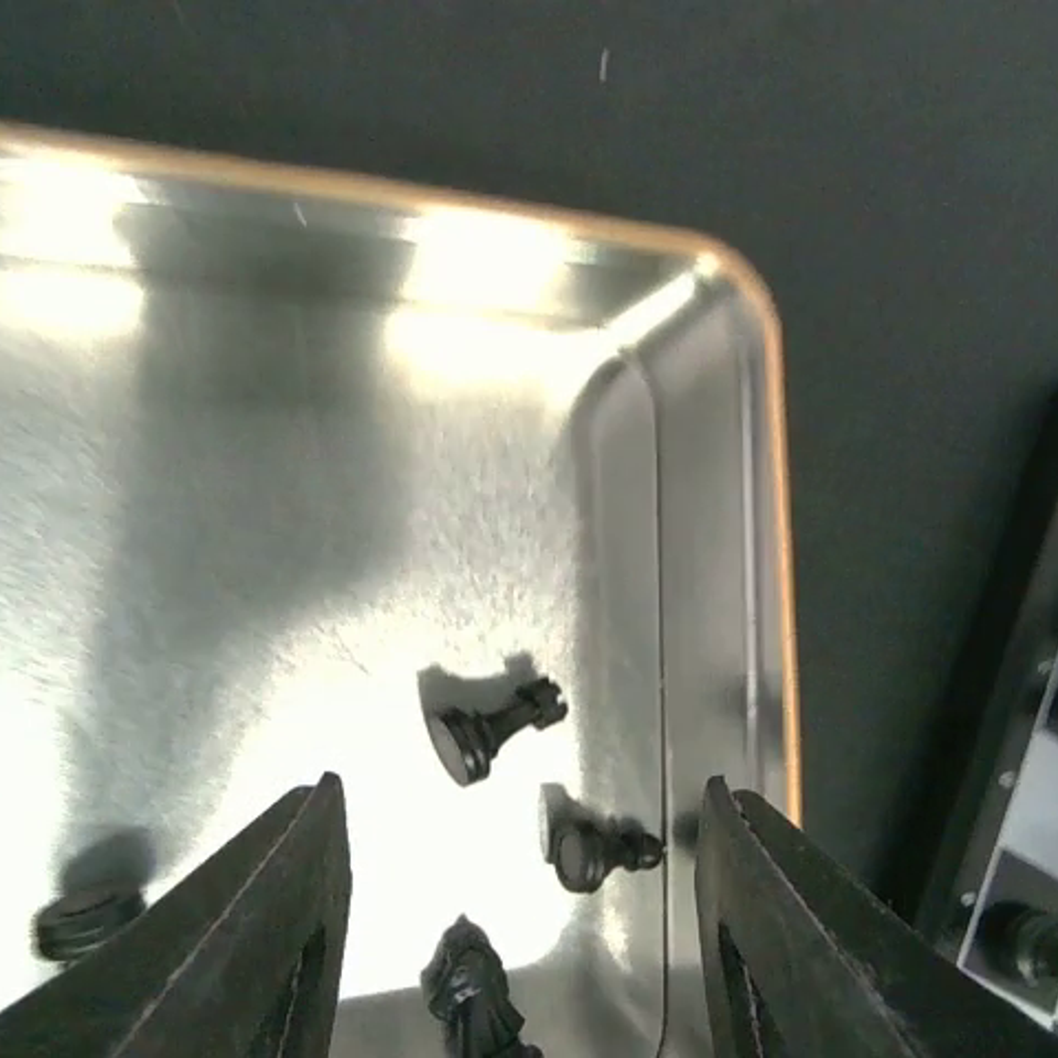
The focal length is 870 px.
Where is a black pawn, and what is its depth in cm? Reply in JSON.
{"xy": [466, 739], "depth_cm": 17.4}
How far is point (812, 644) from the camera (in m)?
0.222
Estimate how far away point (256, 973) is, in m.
0.066
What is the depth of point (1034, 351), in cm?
25.7
